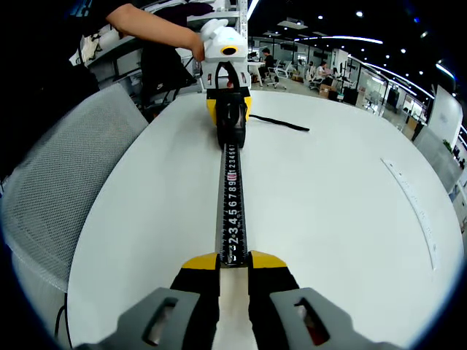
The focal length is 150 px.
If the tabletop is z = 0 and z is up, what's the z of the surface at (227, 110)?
Its height is 6.5 cm.
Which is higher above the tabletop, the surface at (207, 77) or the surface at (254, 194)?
It's the surface at (207, 77).
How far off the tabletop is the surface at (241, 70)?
Its height is 11.6 cm.
